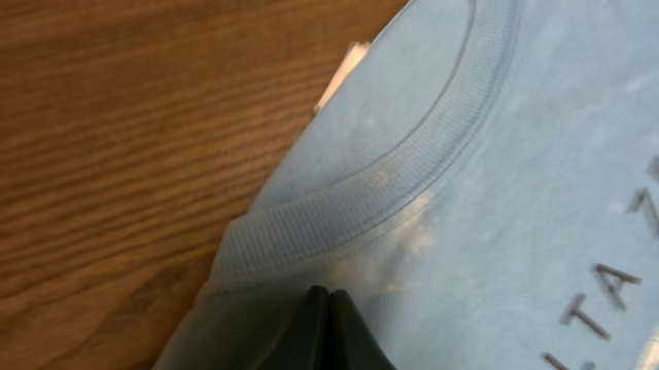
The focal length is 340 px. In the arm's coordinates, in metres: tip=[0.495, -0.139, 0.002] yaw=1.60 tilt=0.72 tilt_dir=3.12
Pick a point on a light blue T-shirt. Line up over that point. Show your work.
Light blue T-shirt: pixel (456, 201)
Spot straight below the gripper: (326, 302)
Error right in the picture: about 0.044 m
Error up in the picture: about 0.033 m
Picture right, in the arm's axes = (cos(yaw), sin(yaw)) = (cos(1.60), sin(1.60)) = (-0.029, 1.000)
Picture up, in the arm's axes = (-sin(yaw), cos(yaw)) = (-1.000, -0.029)
Move = error right * picture right + error up * picture up = 0.044 * (-0.029, 1.000) + 0.033 * (-1.000, -0.029) = (-0.034, 0.043) m
Target = tip + move = (0.495, -0.139) + (-0.034, 0.043) = (0.461, -0.096) m
Distance to move = sqrt((-0.034)^2 + 0.043^2) = 0.055 m
Lined up before moving (within 0.02 m)? 0.055 >= 0.02, so no
